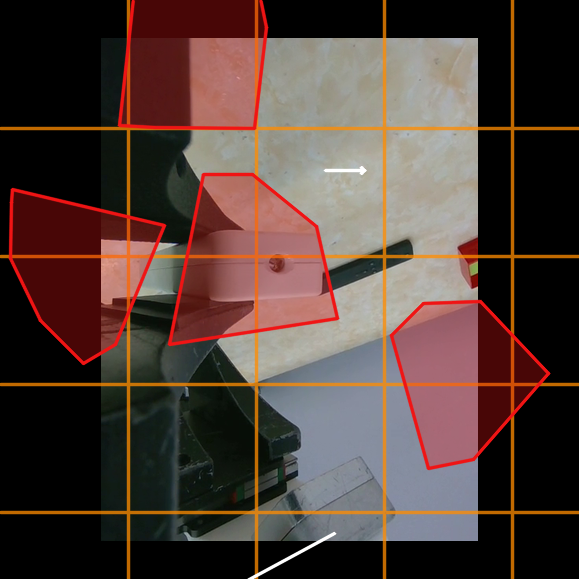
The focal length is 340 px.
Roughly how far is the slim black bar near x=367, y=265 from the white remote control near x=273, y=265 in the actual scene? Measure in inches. 15.8 inches
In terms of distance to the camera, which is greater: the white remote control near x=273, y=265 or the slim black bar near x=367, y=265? the slim black bar
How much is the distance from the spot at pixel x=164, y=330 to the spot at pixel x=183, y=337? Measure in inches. 0.3 inches
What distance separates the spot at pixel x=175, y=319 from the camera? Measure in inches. 3.3 inches
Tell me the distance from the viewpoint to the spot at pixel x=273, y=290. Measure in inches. 4.0 inches
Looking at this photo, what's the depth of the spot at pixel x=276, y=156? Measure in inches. 12.4 inches
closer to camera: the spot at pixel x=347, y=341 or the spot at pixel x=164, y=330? the spot at pixel x=164, y=330
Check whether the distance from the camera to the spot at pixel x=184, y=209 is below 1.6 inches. no
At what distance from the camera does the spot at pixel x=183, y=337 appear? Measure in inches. 3.3 inches
